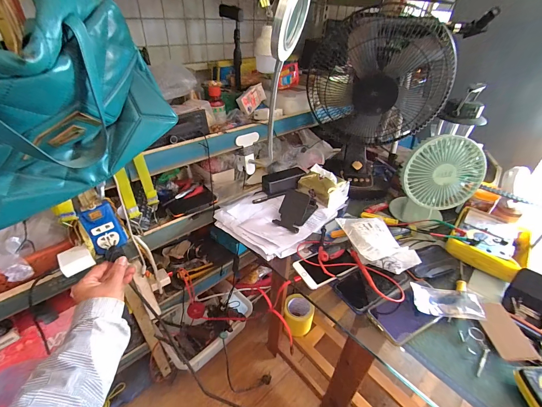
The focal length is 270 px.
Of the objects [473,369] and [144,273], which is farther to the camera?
[144,273]

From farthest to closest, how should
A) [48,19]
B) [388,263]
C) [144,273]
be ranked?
1. [144,273]
2. [388,263]
3. [48,19]

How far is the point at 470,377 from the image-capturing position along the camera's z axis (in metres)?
0.43

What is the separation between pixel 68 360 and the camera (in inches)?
14.56

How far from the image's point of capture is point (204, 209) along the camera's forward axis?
0.71 metres

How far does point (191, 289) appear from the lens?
82.4 centimetres

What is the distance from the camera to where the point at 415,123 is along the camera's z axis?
2.215ft

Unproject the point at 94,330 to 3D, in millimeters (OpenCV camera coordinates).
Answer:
(-272, 197, 413)

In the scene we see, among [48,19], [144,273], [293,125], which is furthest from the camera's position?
[293,125]

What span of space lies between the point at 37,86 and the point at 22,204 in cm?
15.2

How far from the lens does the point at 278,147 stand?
93.0 centimetres

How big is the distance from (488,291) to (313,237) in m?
0.40

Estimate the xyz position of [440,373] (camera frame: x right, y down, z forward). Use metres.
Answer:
(0.279, 0.280, 0.440)

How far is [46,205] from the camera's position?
0.35 metres

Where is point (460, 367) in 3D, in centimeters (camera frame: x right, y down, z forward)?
(31.5, 27.2, 44.3)

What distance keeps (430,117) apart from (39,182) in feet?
2.61

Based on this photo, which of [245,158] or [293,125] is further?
[293,125]

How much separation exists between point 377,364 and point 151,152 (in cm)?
104.3

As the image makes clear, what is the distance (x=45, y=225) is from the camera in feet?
1.77

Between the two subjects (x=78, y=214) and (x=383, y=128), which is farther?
(x=383, y=128)

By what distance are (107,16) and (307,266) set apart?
1.727ft

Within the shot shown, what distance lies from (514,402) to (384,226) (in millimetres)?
363

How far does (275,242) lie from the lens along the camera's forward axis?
0.59 metres
